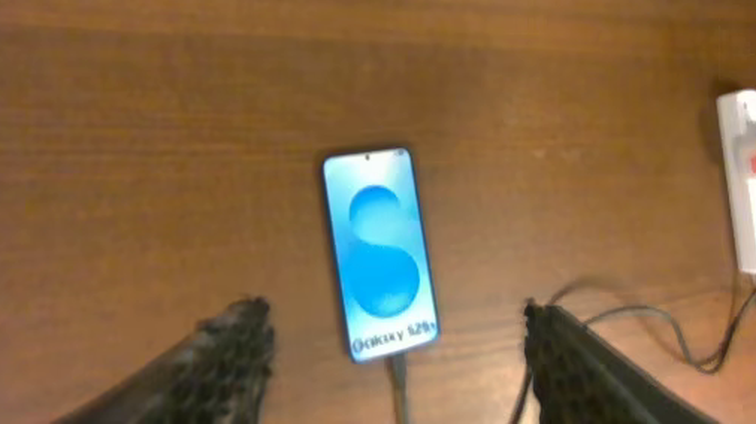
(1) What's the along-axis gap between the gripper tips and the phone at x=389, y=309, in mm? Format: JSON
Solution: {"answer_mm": 215}
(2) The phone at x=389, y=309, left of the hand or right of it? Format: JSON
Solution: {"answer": "left"}
